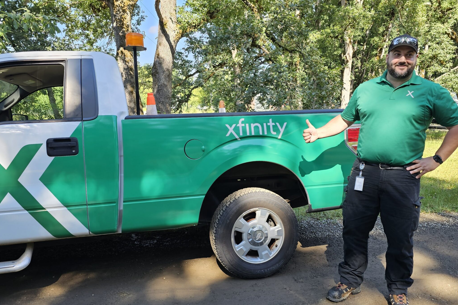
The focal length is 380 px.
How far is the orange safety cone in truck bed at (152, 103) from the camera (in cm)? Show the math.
Edge pixels: (151, 92), (151, 115)
Actual size ≈ 25.1 cm
Size in the image = 115 - 92 = 23 px
Depth = focal length × actual size / size in the image = 380 × 25.1 / 23 = 414.7 cm
